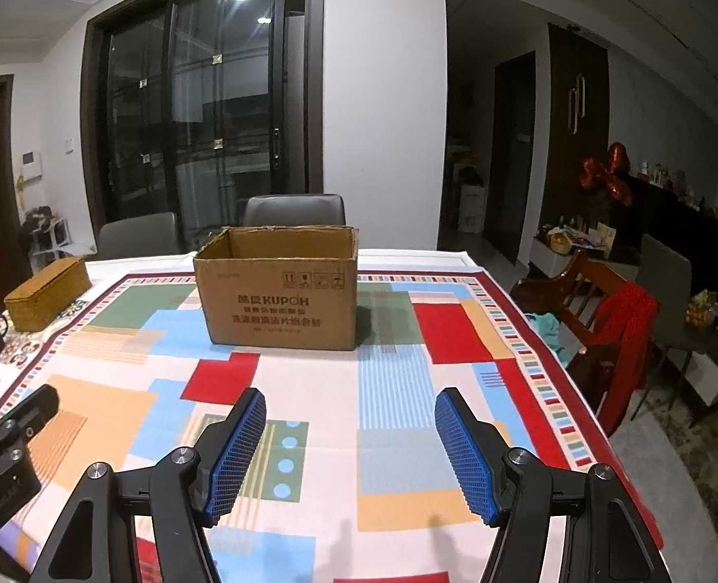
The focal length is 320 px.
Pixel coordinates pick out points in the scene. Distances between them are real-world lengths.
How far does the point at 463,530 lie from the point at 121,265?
1074mm

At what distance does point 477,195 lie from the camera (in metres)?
3.37

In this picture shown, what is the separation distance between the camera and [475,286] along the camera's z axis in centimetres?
68.0

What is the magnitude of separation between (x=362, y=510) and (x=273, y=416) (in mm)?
157

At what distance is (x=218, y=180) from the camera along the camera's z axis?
1.56 meters

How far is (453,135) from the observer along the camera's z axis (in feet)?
11.45

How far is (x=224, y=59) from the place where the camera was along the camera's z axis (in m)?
1.24

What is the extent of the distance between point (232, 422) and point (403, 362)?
0.38 m

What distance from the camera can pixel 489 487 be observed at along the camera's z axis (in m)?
0.07

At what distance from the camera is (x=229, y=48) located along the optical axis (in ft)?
3.97

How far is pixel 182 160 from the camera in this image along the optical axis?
1.50m

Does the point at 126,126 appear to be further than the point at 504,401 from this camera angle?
Yes

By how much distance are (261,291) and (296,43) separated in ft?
4.96

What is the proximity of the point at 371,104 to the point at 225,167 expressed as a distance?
2.731ft

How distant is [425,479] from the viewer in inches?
10.80

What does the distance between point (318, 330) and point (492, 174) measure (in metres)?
3.35

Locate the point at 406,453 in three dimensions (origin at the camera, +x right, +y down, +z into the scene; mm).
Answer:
(51, 172, 305)

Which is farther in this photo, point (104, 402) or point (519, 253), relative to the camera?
point (519, 253)

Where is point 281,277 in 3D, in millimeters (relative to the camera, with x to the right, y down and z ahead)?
(-101, -19, 406)

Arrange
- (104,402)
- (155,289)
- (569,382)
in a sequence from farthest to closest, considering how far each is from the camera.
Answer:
(155,289) → (569,382) → (104,402)

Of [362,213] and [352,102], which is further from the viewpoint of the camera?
[362,213]

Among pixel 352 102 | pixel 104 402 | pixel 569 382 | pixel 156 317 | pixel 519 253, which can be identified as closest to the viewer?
pixel 104 402

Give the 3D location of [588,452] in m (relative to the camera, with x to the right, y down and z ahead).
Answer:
(0.282, 0.191, 0.274)
